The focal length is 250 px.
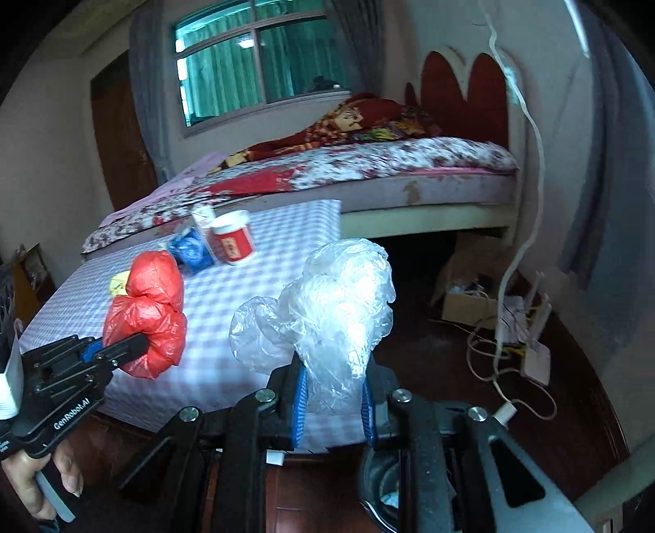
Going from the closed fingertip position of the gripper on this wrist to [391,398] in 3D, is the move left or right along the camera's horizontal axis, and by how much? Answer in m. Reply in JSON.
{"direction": "right", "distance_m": 0.020}

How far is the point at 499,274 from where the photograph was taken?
802 millimetres

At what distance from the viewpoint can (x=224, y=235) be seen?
38.2 cm

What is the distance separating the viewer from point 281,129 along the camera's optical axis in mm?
1824

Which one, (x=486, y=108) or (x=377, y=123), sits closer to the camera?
(x=486, y=108)

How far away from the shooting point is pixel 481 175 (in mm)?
671

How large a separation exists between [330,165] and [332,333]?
70.9cm

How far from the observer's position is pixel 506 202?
72.3 centimetres

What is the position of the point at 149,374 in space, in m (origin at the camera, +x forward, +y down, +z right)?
(0.153, 0.074, -0.144)

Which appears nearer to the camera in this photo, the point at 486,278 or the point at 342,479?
the point at 342,479

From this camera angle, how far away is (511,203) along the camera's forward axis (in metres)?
0.72

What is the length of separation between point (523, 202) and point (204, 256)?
1036 millimetres

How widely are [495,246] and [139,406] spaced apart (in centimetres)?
114.7

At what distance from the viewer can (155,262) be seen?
172 millimetres

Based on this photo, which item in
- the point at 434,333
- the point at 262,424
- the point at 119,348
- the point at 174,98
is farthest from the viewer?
the point at 174,98

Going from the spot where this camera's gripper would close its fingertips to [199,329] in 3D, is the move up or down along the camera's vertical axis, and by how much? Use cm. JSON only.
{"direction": "down", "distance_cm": 2.4}

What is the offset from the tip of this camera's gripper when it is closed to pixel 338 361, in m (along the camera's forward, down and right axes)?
(-0.029, -0.004, 0.002)

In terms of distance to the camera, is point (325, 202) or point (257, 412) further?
point (325, 202)

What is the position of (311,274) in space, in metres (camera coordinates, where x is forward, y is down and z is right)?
(0.132, -0.004, -0.010)

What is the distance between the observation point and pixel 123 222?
765mm

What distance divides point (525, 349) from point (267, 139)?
2236mm

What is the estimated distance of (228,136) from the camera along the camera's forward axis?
6.000ft

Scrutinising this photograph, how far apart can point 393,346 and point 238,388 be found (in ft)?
2.03

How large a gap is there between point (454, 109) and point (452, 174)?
0.65 metres

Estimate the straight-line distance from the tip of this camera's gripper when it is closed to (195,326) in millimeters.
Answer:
247

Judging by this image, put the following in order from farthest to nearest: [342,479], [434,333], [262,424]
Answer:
[434,333] > [342,479] > [262,424]

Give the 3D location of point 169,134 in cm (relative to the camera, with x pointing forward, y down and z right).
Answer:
(172.3, -140.5, -153.0)
